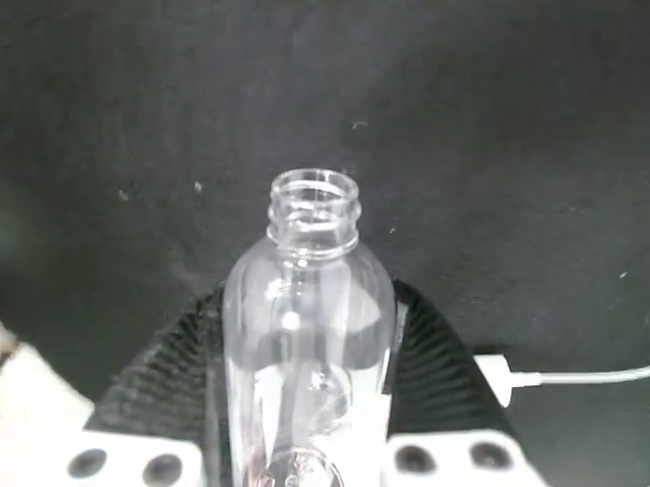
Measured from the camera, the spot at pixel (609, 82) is 0.15 m away.
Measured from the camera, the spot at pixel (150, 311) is 0.21 m away.
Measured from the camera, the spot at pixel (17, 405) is 0.25 m away.
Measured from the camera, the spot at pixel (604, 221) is 0.18 m away.
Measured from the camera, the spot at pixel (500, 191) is 0.18 m away.
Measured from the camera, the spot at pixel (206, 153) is 0.17 m away.
